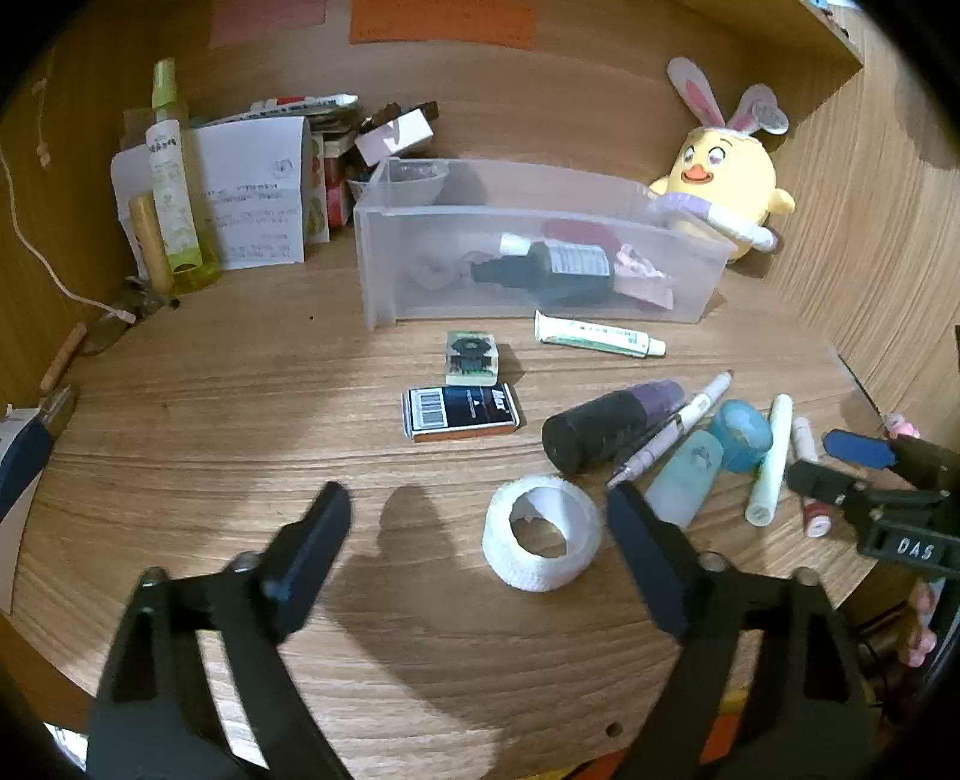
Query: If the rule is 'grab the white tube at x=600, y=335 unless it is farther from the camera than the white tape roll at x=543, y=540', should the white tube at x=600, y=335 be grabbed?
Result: no
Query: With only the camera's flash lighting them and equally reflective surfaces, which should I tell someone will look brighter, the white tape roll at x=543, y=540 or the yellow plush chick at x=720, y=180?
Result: the white tape roll
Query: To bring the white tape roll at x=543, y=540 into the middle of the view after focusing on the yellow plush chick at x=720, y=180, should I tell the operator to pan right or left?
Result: left
